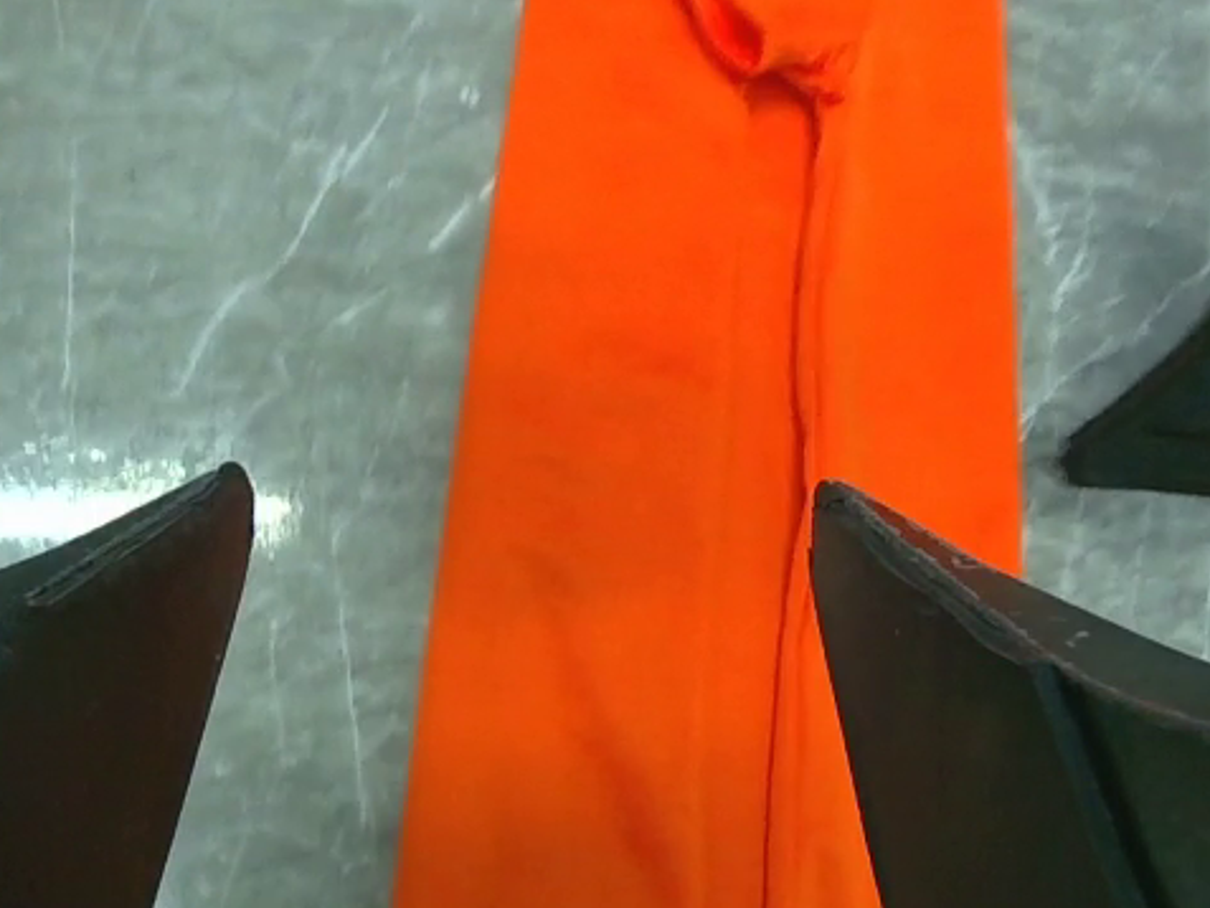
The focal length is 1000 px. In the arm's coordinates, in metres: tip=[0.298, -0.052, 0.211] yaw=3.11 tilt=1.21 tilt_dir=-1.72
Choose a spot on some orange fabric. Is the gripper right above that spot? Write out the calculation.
Orange fabric: at (749, 300)
Where the gripper would land: (375, 605)
Offset right in the image ≈ 0.136 m
Offset up in the image ≈ 0.122 m
Image right, in the arm's axes = (cos(yaw), sin(yaw)) = (cos(3.11), sin(3.11)) = (-1.000, 0.032)
Image up, in the arm's axes = (-sin(yaw), cos(yaw)) = (-0.032, -1.000)
Move = offset right × image right + offset up × image up = 0.136 × (-1.000, 0.032) + 0.122 × (-0.032, -1.000) = (-0.140, -0.118) m
New position = tip + move = (0.298, -0.052) + (-0.140, -0.118) = (0.158, -0.170) m
Distance to move = √((-0.140)² + (-0.118)²) = 0.183 m
Lined up (within 0.02 m)? 0.183 ≥ 0.02, so no
